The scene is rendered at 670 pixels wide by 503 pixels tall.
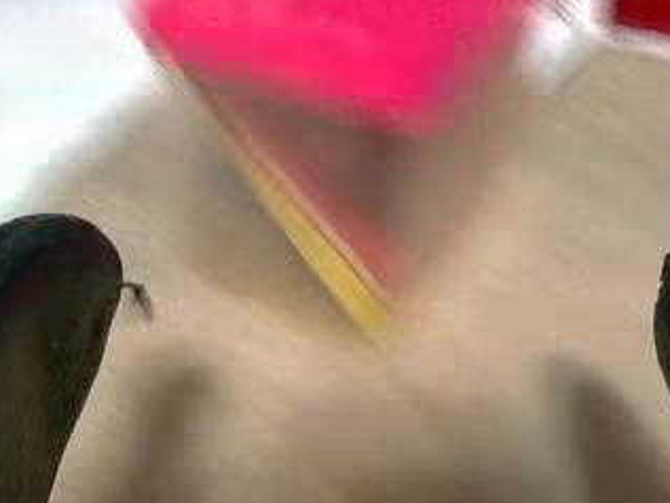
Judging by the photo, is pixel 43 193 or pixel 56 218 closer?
pixel 56 218

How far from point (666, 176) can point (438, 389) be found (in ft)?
0.34

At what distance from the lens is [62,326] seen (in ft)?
0.28

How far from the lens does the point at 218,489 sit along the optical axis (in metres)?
0.15

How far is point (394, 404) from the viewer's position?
16.2cm

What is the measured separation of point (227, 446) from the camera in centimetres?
15.4

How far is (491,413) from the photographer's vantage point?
0.528ft

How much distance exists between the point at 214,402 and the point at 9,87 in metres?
0.15

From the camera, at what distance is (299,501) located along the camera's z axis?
0.475 ft

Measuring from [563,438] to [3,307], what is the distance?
0.11m

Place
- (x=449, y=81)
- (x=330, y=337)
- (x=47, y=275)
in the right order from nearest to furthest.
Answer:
(x=47, y=275)
(x=449, y=81)
(x=330, y=337)

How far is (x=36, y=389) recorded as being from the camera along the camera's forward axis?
0.08 metres

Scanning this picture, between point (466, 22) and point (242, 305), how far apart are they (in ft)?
0.24

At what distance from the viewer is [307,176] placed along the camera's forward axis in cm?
16.0

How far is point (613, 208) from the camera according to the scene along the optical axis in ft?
0.71

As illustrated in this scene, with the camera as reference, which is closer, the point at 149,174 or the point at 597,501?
the point at 597,501

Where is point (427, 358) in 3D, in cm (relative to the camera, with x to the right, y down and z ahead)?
(1.8, 2.1, 17.2)

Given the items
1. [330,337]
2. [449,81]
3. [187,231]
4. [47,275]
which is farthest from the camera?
[187,231]

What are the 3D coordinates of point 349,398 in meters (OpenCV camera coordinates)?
(0.002, 0.027, 0.163)

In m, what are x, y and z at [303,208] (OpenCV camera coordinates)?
(-0.006, -0.009, 0.167)

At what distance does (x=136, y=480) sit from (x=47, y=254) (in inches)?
2.96

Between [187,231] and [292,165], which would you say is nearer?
[292,165]
